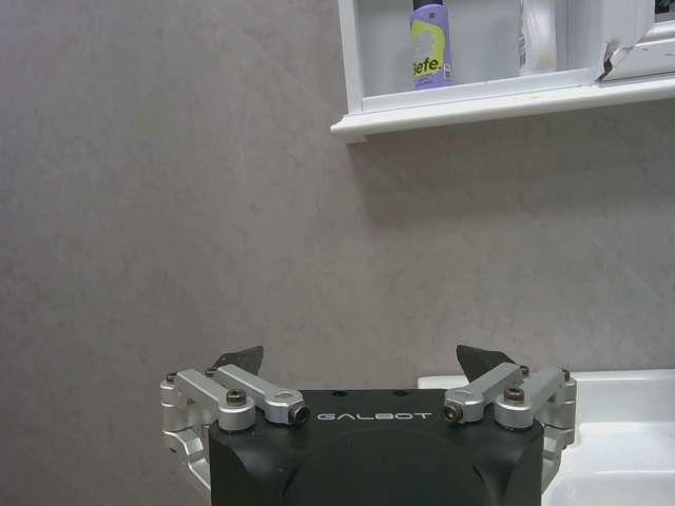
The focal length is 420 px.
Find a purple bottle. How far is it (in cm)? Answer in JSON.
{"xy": [431, 42], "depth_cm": 47.6}
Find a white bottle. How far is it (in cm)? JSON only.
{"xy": [538, 32], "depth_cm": 46.4}
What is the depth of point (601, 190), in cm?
56.0
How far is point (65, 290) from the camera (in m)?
0.726
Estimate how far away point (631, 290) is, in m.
0.580
